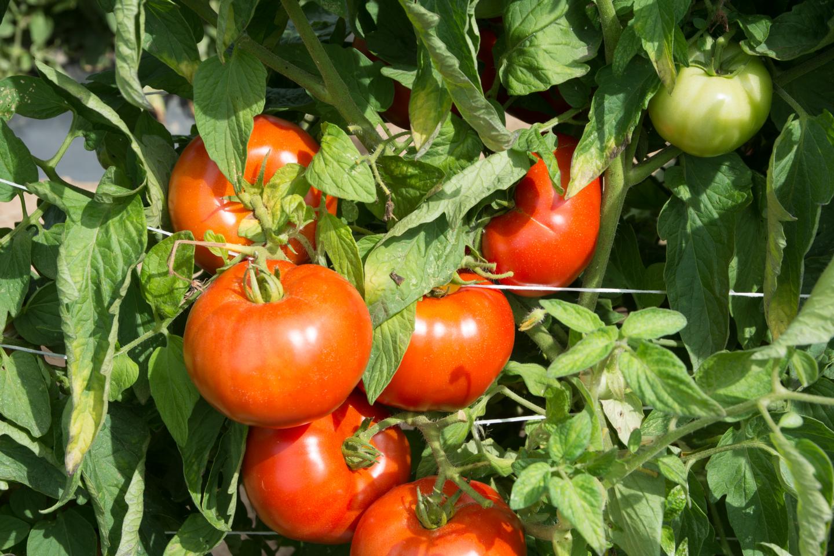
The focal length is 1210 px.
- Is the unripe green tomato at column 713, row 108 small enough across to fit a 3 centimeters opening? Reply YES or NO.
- NO
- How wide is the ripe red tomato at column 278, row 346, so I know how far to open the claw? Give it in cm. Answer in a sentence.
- It measures about 8.2 centimeters.
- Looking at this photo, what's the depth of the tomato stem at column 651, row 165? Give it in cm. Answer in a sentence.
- It's roughly 59.4 centimeters from the lens.
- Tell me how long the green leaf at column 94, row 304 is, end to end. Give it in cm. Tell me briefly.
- around 14.2 centimeters
